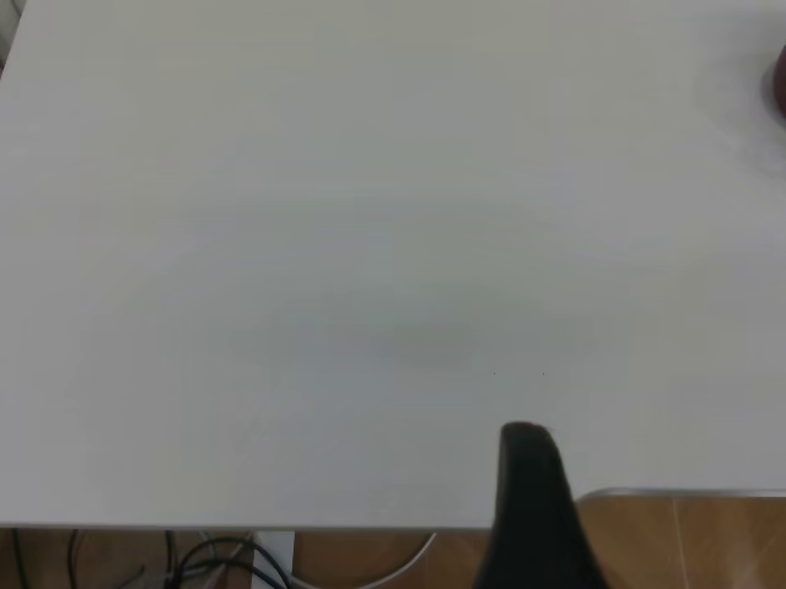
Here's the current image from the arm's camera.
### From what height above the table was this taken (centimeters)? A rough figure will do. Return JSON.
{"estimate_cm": 46}

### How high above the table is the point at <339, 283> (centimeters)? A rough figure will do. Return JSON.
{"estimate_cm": 0}

